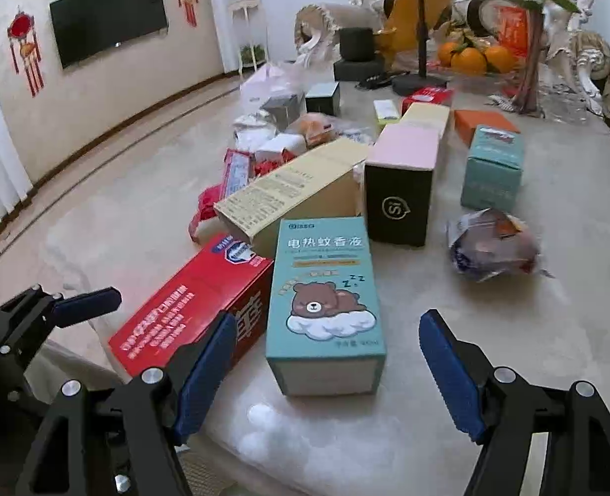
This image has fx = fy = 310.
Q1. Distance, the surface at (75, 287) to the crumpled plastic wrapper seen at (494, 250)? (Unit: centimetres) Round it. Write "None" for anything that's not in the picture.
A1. ~33 centimetres.

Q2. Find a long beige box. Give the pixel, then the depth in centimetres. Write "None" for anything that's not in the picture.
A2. (296, 191), 19 centimetres

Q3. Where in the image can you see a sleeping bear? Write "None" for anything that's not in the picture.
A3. (325, 305)

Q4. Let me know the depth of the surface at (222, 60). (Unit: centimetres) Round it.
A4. ~308 centimetres.

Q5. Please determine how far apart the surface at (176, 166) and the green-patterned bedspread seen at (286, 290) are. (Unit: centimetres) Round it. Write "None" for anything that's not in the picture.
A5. None

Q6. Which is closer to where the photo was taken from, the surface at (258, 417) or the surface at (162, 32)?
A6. The surface at (258, 417).

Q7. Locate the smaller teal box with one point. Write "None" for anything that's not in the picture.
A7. (494, 171)

